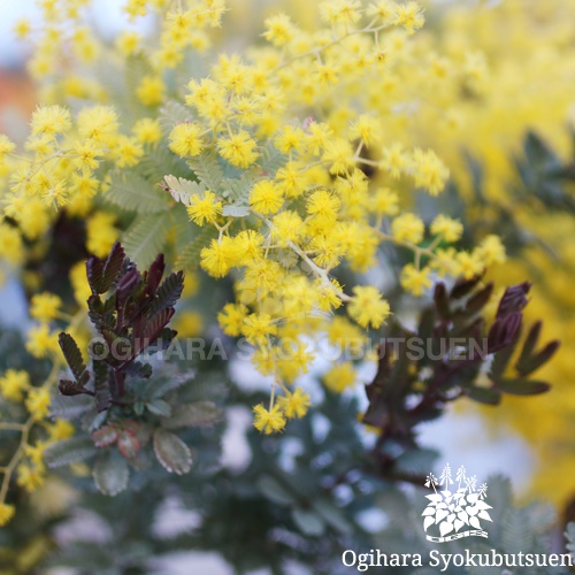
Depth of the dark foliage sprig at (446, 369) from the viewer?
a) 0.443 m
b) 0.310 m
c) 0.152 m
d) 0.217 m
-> b
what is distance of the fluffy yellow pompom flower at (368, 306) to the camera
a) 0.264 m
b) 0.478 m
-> a
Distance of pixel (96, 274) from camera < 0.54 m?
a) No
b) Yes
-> b
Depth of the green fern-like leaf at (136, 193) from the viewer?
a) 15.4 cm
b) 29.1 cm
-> b
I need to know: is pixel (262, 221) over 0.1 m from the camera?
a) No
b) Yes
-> b
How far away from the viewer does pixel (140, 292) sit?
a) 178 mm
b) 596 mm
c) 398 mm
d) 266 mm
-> d
